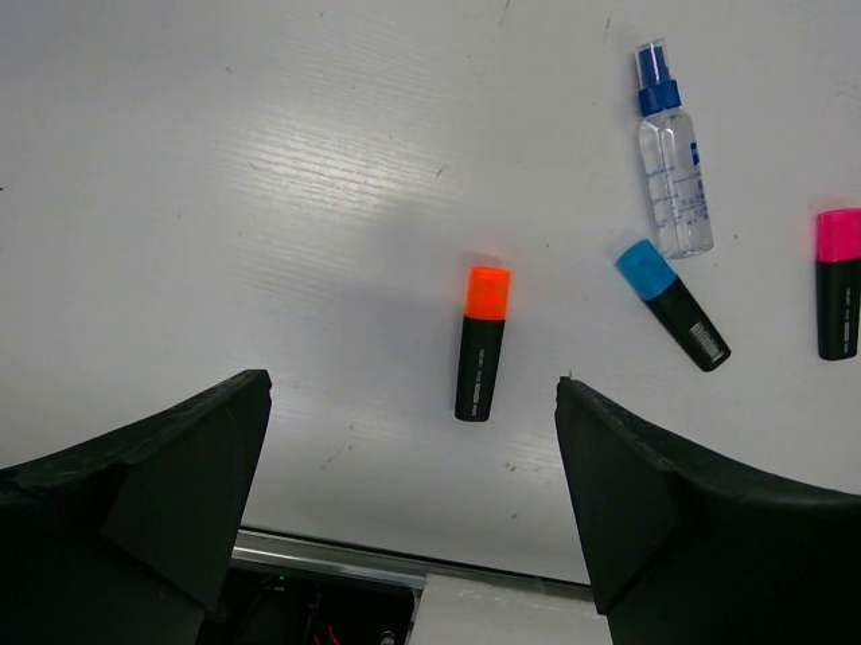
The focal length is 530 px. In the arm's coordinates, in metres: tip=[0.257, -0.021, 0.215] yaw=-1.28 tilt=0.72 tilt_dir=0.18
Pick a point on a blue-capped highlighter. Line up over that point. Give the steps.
Blue-capped highlighter: pixel (653, 278)
Spot straight below the gripper: (395, 300)
Gap right in the image ≈ 0.168 m
Gap up in the image ≈ 0.015 m
Image right, in the arm's axes = (cos(yaw), sin(yaw)) = (cos(-1.28), sin(-1.28)) = (0.287, -0.958)
Image up, in the arm's axes = (-sin(yaw), cos(yaw)) = (0.958, 0.287)
Move = gap right * image right + gap up * image up = 0.168 * (0.287, -0.958) + 0.015 * (0.958, 0.287) = (0.063, -0.157) m
Target = tip + move = (0.257, -0.021) + (0.063, -0.157) = (0.320, -0.178) m
Length of the move = sqrt(0.063^2 + (-0.157)^2) = 0.169 m
Lined up before moving (within 0.02 m)? 0.169 >= 0.02, so no
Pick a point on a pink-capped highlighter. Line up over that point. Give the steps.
Pink-capped highlighter: pixel (838, 227)
Spot straight below the gripper: (395, 300)
Gap right in the image ≈ 0.294 m
Gap up in the image ≈ 0.049 m
Image right, in the arm's axes = (cos(yaw), sin(yaw)) = (cos(-1.28), sin(-1.28)) = (0.287, -0.958)
Image up, in the arm's axes = (-sin(yaw), cos(yaw)) = (0.958, 0.287)
Move = gap right * image right + gap up * image up = 0.294 * (0.287, -0.958) + 0.049 * (0.958, 0.287) = (0.131, -0.268) m
Target = tip + move = (0.257, -0.021) + (0.131, -0.268) = (0.388, -0.289) m
Length of the move = sqrt(0.131^2 + (-0.268)^2) = 0.298 m
Lined up before moving (within 0.02 m)? 0.298 >= 0.02, so no
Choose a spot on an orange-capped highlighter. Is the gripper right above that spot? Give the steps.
Orange-capped highlighter: pixel (489, 282)
Spot straight below the gripper: (395, 300)
Gap right in the image ≈ 0.060 m
Gap up in the image ≈ 0.012 m
Image right, in the arm's axes = (cos(yaw), sin(yaw)) = (cos(-1.28), sin(-1.28)) = (0.287, -0.958)
Image up, in the arm's axes = (-sin(yaw), cos(yaw)) = (0.958, 0.287)
Move = gap right * image right + gap up * image up = 0.060 * (0.287, -0.958) + 0.012 * (0.958, 0.287) = (0.029, -0.054) m
Target = tip + move = (0.257, -0.021) + (0.029, -0.054) = (0.286, -0.075) m
Length of the move = sqrt(0.029^2 + (-0.054)^2) = 0.061 m
Lined up (within 0.02 m)? 0.061 >= 0.02, so no
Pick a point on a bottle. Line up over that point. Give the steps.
Bottle: pixel (667, 141)
Spot straight below the gripper: (395, 300)
Gap right in the image ≈ 0.165 m
Gap up in the image ≈ 0.099 m
Image right, in the arm's axes = (cos(yaw), sin(yaw)) = (cos(-1.28), sin(-1.28)) = (0.287, -0.958)
Image up, in the arm's axes = (-sin(yaw), cos(yaw)) = (0.958, 0.287)
Move = gap right * image right + gap up * image up = 0.165 * (0.287, -0.958) + 0.099 * (0.958, 0.287) = (0.142, -0.130) m
Target = tip + move = (0.257, -0.021) + (0.142, -0.130) = (0.399, -0.151) m
Length of the move = sqrt(0.142^2 + (-0.130)^2) = 0.193 m
Lined up before moving (within 0.02 m)? 0.193 >= 0.02, so no
